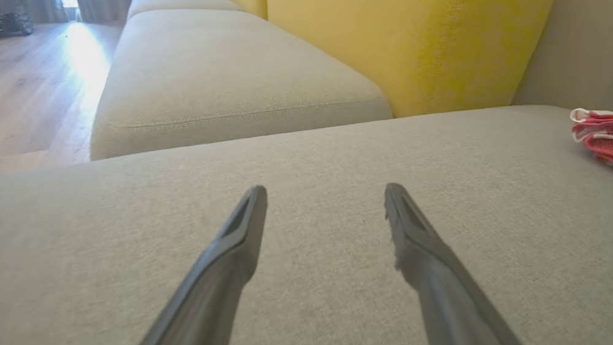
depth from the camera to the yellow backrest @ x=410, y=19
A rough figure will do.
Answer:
about 59 cm
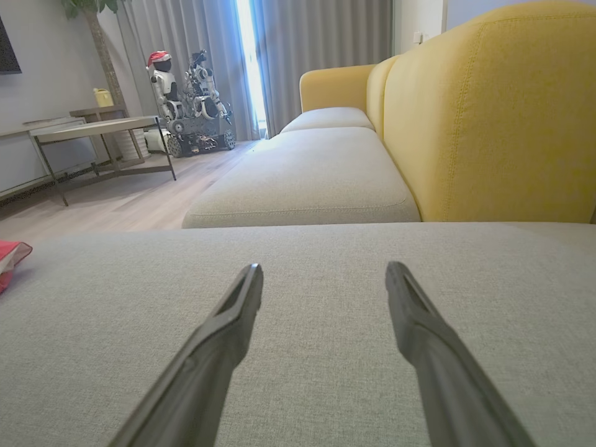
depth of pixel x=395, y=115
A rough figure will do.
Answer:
about 115 cm
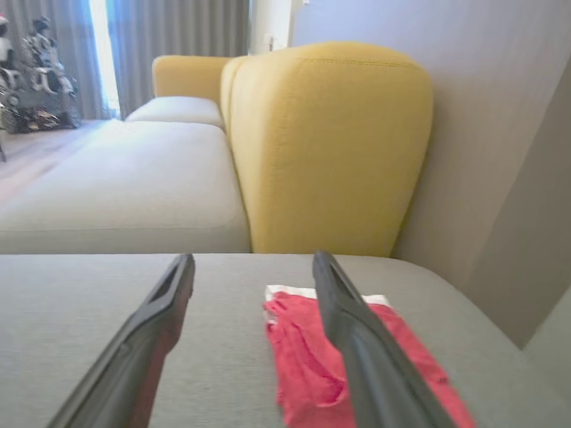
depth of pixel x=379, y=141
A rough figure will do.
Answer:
about 55 cm
